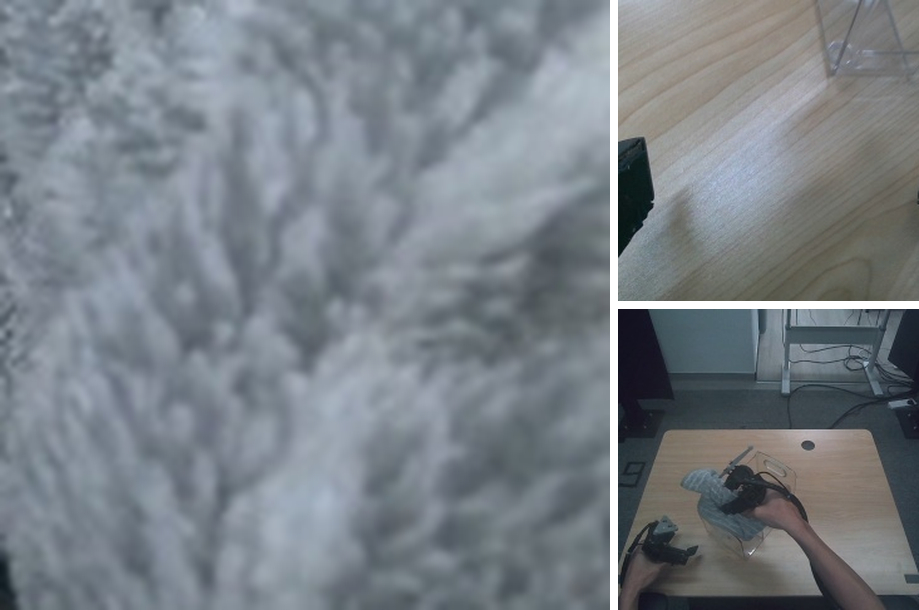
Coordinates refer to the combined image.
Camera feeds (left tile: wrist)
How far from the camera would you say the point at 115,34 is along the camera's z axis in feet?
0.21

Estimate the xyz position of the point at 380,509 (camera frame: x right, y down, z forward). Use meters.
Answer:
(0.004, 0.010, 0.057)

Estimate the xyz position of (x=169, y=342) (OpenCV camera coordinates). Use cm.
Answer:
(-0.7, 0.2, 5.9)

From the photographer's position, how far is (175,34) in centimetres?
6.2

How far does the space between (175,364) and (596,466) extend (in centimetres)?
2.2

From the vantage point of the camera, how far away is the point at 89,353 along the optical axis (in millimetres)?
61

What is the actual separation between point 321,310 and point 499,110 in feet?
0.04

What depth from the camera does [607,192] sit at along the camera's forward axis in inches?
2.39

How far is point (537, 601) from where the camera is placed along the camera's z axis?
0.06m

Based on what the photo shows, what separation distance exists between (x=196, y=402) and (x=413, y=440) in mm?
11

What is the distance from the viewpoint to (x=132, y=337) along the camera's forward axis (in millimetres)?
60

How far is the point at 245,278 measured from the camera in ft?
0.20

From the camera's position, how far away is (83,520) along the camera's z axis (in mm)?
60

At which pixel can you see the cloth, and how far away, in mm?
(396,353), 59 mm
